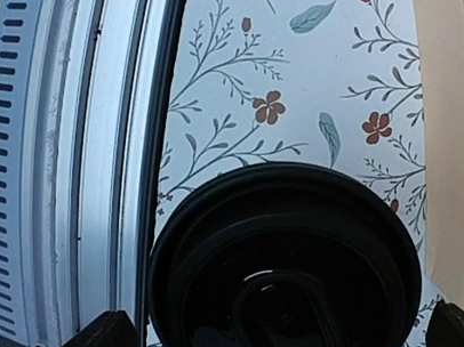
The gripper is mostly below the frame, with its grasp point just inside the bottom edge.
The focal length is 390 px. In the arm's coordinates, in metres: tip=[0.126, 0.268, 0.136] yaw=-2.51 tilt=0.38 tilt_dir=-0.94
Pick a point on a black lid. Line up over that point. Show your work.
Black lid: pixel (286, 284)
Spot straight below the gripper: (278, 318)
Gap right in the image ≈ 0.002 m
Gap up in the image ≈ 0.011 m
Image right, in the arm's axes = (cos(yaw), sin(yaw)) = (cos(-2.51), sin(-2.51)) = (-0.807, -0.590)
Image up, in the arm's axes = (-sin(yaw), cos(yaw)) = (0.590, -0.807)
Move = gap right × image right + gap up × image up = 0.002 × (-0.807, -0.590) + 0.011 × (0.590, -0.807) = (0.005, -0.010) m
New position = tip + move = (0.126, 0.268) + (0.005, -0.010) = (0.131, 0.258) m
Length of the move = √(0.005² + (-0.010)²) = 0.011 m
Lined up already (within 0.02 m)? 0.011 < 0.02, so yes
